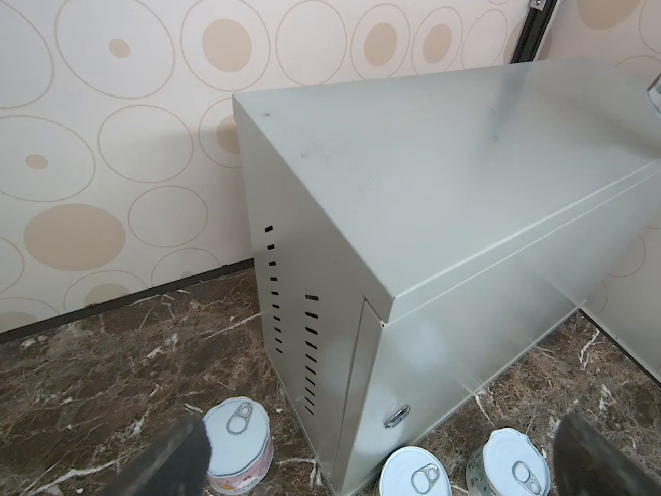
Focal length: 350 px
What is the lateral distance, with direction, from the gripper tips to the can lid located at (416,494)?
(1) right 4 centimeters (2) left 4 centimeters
(1)

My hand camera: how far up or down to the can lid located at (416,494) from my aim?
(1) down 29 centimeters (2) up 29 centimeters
(1)

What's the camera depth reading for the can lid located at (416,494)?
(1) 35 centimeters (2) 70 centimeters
(1)

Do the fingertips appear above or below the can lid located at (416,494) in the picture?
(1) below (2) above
(2)

